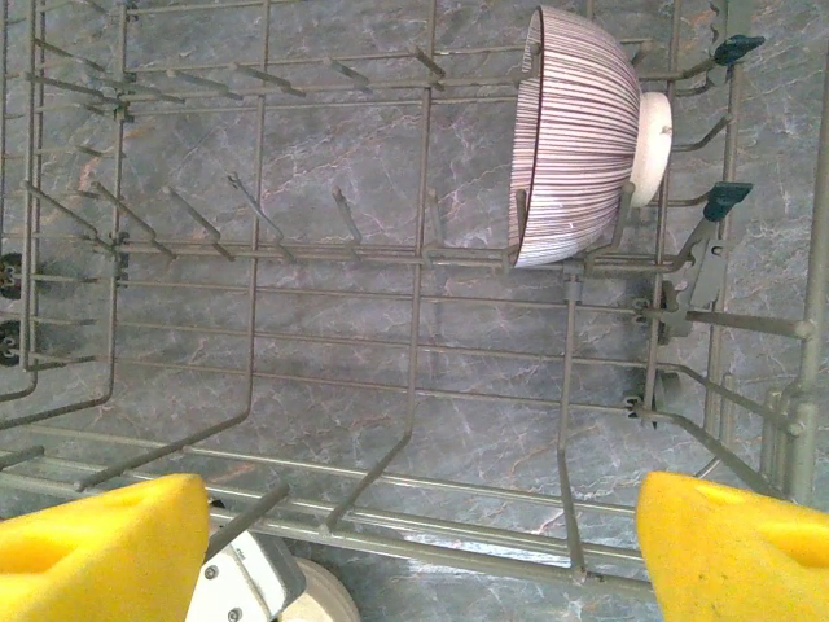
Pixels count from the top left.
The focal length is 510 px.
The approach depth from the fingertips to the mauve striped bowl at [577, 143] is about 12 centimetres.
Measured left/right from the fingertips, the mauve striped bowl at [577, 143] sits 6 centimetres right.
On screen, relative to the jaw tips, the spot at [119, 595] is lower.
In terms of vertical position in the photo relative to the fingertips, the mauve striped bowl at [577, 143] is further up.
